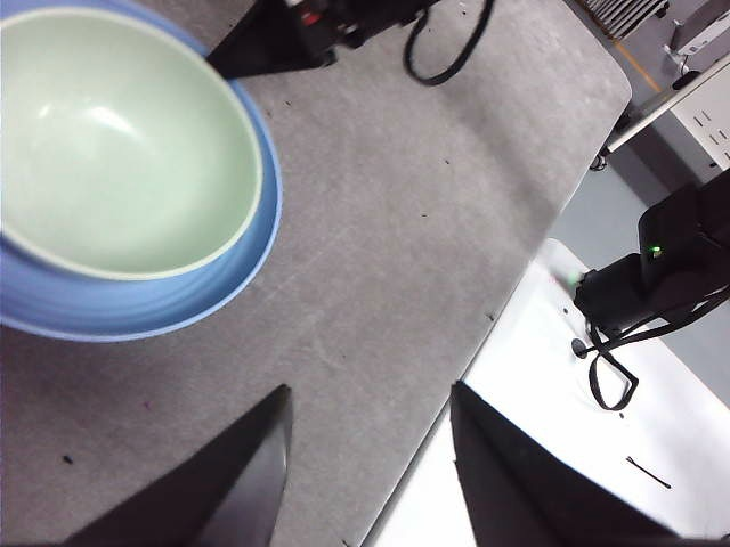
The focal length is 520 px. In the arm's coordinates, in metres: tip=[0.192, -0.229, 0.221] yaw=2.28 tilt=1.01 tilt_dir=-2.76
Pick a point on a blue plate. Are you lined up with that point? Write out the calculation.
Blue plate: pixel (47, 301)
Going straight down, the gripper lands at: (205, 516)
Error right in the picture ≈ -0.095 m
Error up in the picture ≈ 0.076 m
Picture right, in the arm's axes = (cos(yaw), sin(yaw)) = (cos(2.28), sin(2.28)) = (-0.651, 0.759)
Picture up, in the arm's axes = (-sin(yaw), cos(yaw)) = (-0.759, -0.651)
Move = error right × picture right + error up × picture up = -0.095 × (-0.651, 0.759) + 0.076 × (-0.759, -0.651) = (0.004, -0.122) m
New position = tip + move = (0.192, -0.229) + (0.004, -0.122) = (0.196, -0.351) m
Distance to move = √(0.004² + (-0.122)²) = 0.122 m
Lined up (within 0.02 m)? 0.122 ≥ 0.02, so no
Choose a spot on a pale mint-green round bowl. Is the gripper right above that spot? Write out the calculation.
Pale mint-green round bowl: pixel (132, 173)
Going straight down, the gripper lands at: (205, 516)
Error right in the picture ≈ -0.079 m
Error up in the picture ≈ 0.165 m
Picture right, in the arm's axes = (cos(yaw), sin(yaw)) = (cos(2.28), sin(2.28)) = (-0.651, 0.759)
Picture up, in the arm's axes = (-sin(yaw), cos(yaw)) = (-0.759, -0.651)
Move = error right × picture right + error up × picture up = -0.079 × (-0.651, 0.759) + 0.165 × (-0.759, -0.651) = (-0.074, -0.167) m
New position = tip + move = (0.192, -0.229) + (-0.074, -0.167) = (0.118, -0.396) m
Distance to move = √((-0.074)² + (-0.167)²) = 0.183 m
Lined up (within 0.02 m)? 0.183 ≥ 0.02, so no
